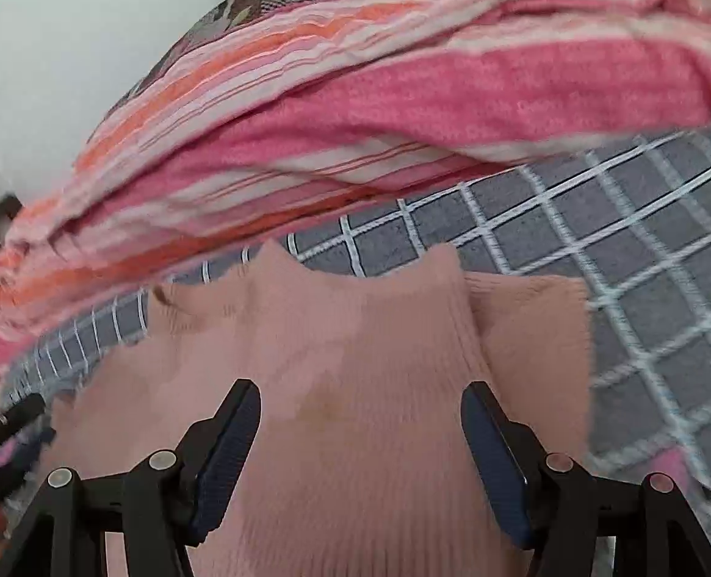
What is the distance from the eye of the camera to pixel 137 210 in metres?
0.340

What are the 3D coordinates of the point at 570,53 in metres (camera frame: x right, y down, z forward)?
(0.144, -0.159, 0.187)

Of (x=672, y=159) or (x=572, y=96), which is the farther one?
(x=572, y=96)

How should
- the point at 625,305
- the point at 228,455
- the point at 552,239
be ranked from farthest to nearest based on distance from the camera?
the point at 552,239, the point at 625,305, the point at 228,455

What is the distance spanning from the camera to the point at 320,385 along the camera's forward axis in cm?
18.2

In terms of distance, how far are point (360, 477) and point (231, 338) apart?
5.68 inches

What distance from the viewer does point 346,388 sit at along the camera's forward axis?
0.173 m

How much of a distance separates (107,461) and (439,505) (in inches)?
9.14

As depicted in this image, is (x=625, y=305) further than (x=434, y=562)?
Yes

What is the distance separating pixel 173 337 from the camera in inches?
10.54

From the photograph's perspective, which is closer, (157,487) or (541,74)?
(157,487)

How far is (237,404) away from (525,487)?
7.7cm

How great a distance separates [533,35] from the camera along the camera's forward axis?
0.195 m

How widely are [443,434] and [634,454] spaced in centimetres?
7.8

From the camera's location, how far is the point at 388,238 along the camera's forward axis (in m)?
0.242

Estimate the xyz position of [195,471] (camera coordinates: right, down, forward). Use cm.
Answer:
(-3.5, 4.0, 7.0)

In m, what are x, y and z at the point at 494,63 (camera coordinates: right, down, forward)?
(0.093, -0.153, 0.209)

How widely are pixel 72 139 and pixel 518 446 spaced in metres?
0.940

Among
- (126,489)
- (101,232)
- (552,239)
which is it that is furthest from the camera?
(101,232)

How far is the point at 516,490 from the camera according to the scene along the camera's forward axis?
6.9 centimetres

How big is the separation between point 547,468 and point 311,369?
140 mm

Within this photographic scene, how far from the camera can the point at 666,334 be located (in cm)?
12.8

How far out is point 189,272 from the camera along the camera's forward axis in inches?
11.97
